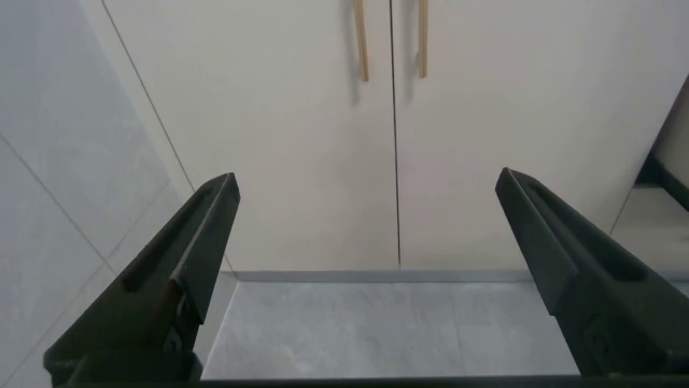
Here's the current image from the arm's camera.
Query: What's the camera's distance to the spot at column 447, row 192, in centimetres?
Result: 65.9 cm
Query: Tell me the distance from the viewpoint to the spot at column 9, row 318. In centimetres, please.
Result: 39.9 cm
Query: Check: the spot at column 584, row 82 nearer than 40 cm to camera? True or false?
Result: false
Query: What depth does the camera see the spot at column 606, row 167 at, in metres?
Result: 0.599 m
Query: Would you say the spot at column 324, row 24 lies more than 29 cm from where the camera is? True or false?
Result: true
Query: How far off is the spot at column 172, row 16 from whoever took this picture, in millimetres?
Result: 494 mm
